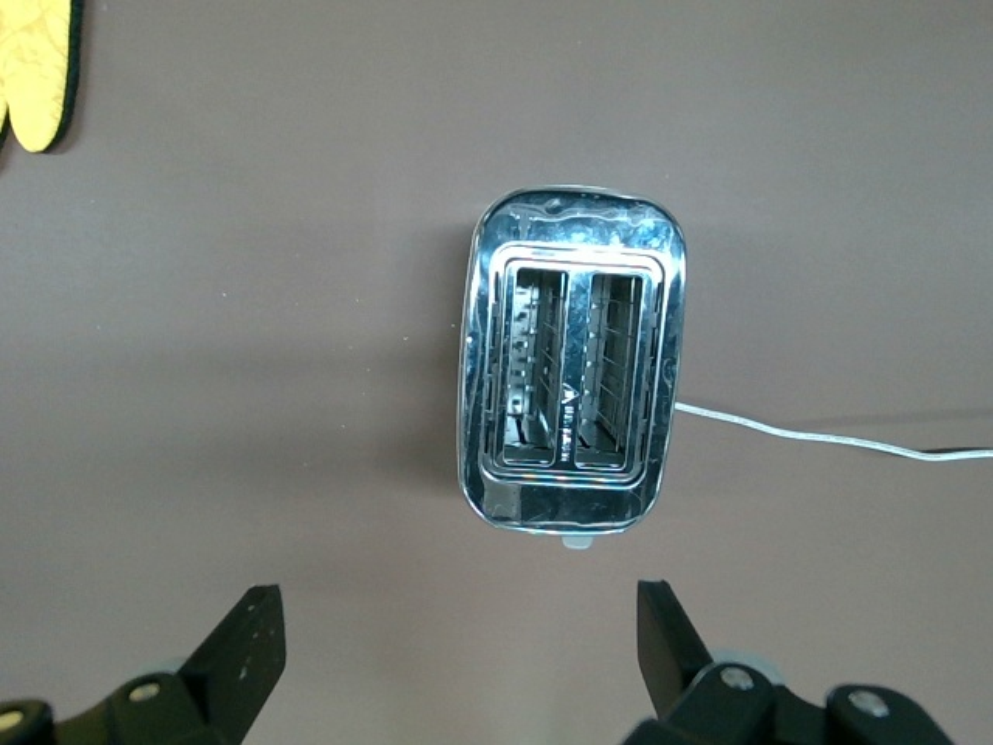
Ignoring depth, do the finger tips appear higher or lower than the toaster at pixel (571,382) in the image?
lower
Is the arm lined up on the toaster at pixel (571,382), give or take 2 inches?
nope
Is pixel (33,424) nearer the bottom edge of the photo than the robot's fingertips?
nope
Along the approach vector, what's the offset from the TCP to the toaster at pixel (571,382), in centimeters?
roughly 26.8 centimeters
